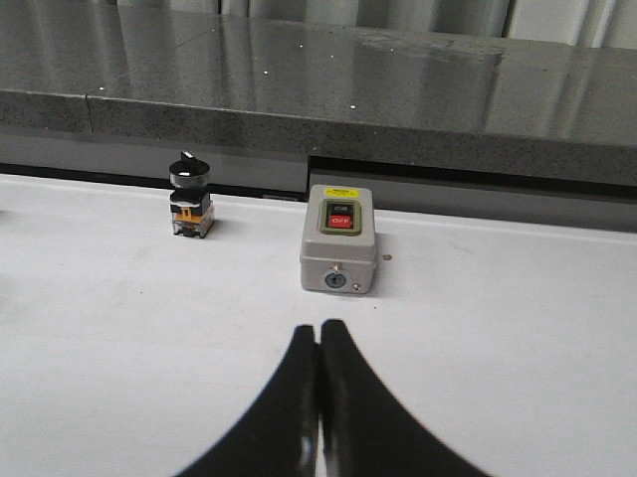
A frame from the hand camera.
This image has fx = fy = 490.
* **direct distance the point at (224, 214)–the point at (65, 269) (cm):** 15
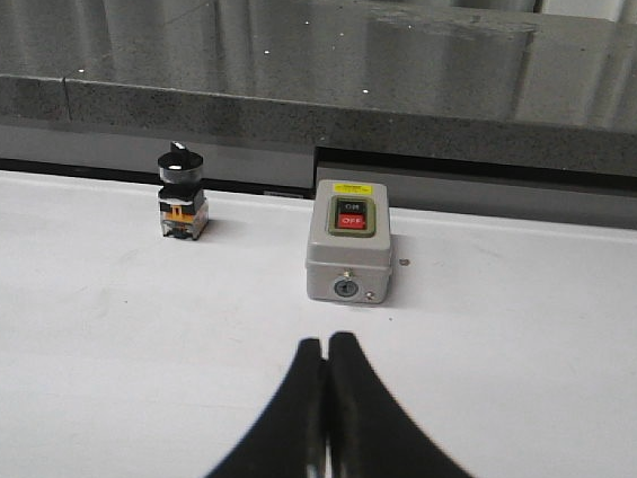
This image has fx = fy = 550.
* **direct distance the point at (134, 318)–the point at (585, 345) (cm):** 30
